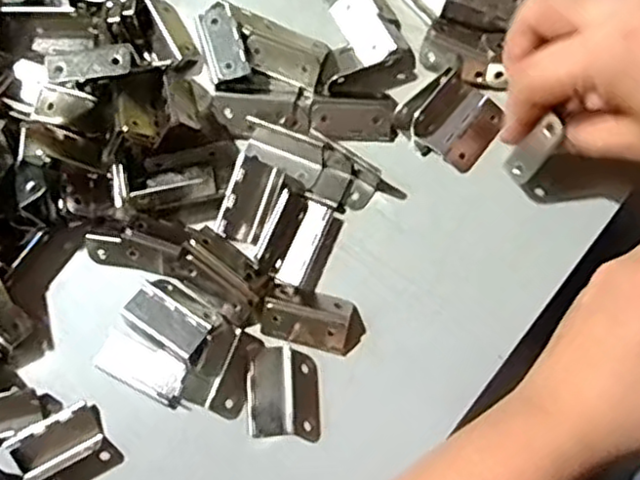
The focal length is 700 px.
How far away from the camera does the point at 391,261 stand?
34.8cm

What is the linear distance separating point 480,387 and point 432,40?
17.8cm

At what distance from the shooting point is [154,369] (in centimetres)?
33.1

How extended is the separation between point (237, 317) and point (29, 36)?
17.2 cm

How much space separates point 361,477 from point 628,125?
0.629 feet

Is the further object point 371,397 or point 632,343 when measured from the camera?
point 371,397

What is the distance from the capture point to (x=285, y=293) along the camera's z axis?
1.121 ft

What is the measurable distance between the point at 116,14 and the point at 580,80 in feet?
0.750

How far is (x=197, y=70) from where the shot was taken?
0.378 m

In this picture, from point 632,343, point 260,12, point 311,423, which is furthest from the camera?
point 260,12

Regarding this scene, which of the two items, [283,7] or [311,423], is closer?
[311,423]

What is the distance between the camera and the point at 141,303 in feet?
1.082

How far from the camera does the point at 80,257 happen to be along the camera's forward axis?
0.350 metres

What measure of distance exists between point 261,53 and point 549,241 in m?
0.174

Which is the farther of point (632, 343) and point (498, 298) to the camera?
point (498, 298)

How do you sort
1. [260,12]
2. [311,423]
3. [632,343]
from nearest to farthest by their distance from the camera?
[632,343] → [311,423] → [260,12]

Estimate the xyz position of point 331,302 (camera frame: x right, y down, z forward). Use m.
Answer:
(0.005, 0.031, 0.341)

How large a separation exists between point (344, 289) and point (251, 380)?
6.3 centimetres

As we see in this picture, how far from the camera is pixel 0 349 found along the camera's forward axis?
33.7 centimetres

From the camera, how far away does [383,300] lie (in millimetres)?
343

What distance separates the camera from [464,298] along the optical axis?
343 mm

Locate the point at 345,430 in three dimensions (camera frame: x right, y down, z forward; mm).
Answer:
(12, 89, 325)

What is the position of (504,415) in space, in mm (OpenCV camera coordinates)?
(77, 73, 291)
